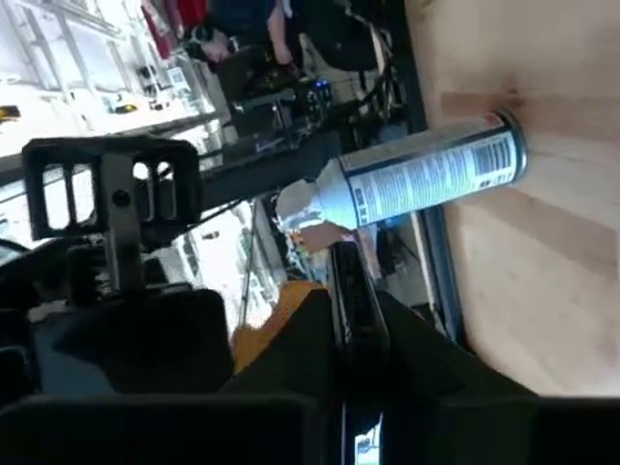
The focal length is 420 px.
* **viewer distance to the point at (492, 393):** 2 in
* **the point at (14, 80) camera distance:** 153 in
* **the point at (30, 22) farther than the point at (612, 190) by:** 148 in
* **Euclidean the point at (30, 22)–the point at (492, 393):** 206 in
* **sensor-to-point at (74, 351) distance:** 5 in
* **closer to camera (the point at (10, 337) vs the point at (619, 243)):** the point at (10, 337)
